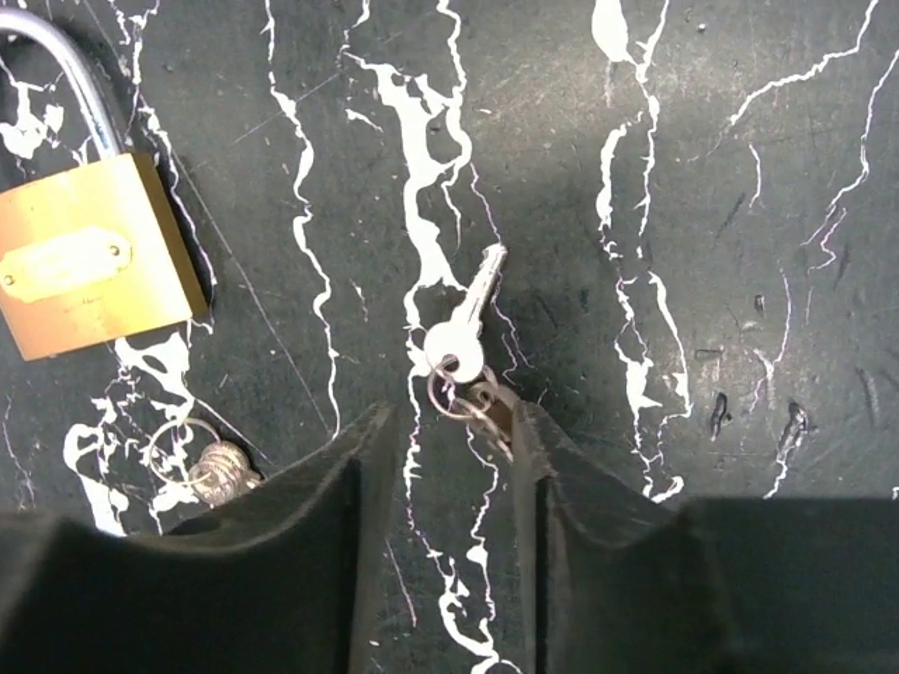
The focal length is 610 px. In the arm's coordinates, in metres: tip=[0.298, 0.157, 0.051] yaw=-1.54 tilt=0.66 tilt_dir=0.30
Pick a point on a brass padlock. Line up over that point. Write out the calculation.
Brass padlock: at (75, 238)
Spot straight below the gripper: (478, 376)
Offset right in the image ~ -0.119 m
Offset up in the image ~ 0.041 m
Image right, in the arm's axes = (cos(yaw), sin(yaw)) = (cos(-1.54), sin(-1.54)) = (0.031, -1.000)
Image up, in the arm's axes = (-sin(yaw), cos(yaw)) = (1.000, 0.031)
Move = offset right * image right + offset up * image up = -0.119 * (0.031, -1.000) + 0.041 * (1.000, 0.031) = (0.037, 0.120) m
New position = tip + move = (0.298, 0.157) + (0.037, 0.120) = (0.335, 0.277) m
Distance to move = sqrt(0.037**2 + 0.120**2) = 0.126 m
Lined up before moving (within 0.02 m)? 0.126 >= 0.02, so no
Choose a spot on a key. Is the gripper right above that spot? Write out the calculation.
Key: at (451, 337)
Spot straight below the gripper: (478, 376)
Offset right in the image ~ -0.009 m
Offset up in the image ~ 0.011 m
Image right, in the arm's axes = (cos(yaw), sin(yaw)) = (cos(-1.54), sin(-1.54)) = (0.031, -1.000)
Image up, in the arm's axes = (-sin(yaw), cos(yaw)) = (1.000, 0.031)
Move = offset right * image right + offset up * image up = -0.009 * (0.031, -1.000) + 0.011 * (1.000, 0.031) = (0.011, 0.009) m
New position = tip + move = (0.298, 0.157) + (0.011, 0.009) = (0.309, 0.166) m
Distance to move = sqrt(0.011**2 + 0.009**2) = 0.014 m
Lined up (within 0.02 m)? 0.014 < 0.02, so yes
